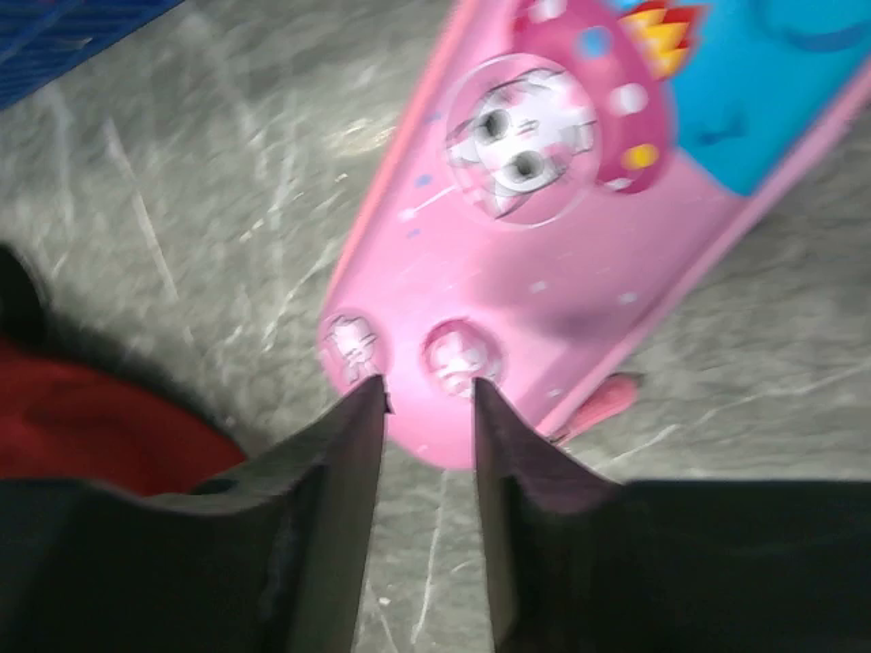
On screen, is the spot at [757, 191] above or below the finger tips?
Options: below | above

above

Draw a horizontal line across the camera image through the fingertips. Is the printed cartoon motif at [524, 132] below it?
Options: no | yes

no

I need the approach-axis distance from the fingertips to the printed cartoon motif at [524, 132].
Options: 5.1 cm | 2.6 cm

5.1 cm

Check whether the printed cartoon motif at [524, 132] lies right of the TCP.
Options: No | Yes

Yes

